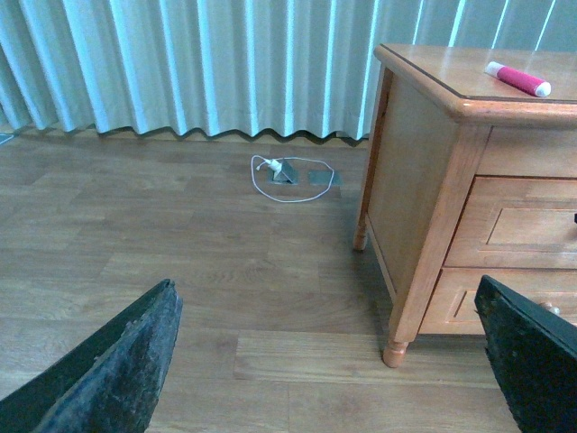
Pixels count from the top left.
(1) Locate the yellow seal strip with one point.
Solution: Yellow seal strip not found.
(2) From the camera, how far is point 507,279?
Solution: Approximately 53.8cm.
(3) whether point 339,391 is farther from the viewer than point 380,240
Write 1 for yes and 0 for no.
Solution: 0
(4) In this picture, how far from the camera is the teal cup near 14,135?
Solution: Not in frame.
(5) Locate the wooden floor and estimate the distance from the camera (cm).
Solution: 225,270, 90.9cm
